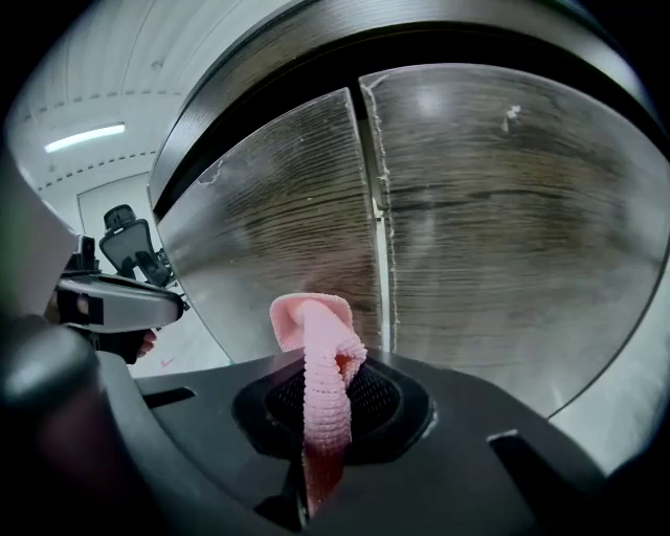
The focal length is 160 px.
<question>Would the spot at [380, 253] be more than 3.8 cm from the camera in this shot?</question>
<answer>Yes.</answer>
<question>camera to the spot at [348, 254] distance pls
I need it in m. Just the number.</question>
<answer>0.094</answer>
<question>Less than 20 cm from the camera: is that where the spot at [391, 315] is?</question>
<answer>Yes.</answer>
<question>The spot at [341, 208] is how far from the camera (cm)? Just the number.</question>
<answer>8.3</answer>
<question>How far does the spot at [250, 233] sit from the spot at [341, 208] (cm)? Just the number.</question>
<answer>7.6</answer>
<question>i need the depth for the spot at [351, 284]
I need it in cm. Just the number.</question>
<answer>10.2</answer>
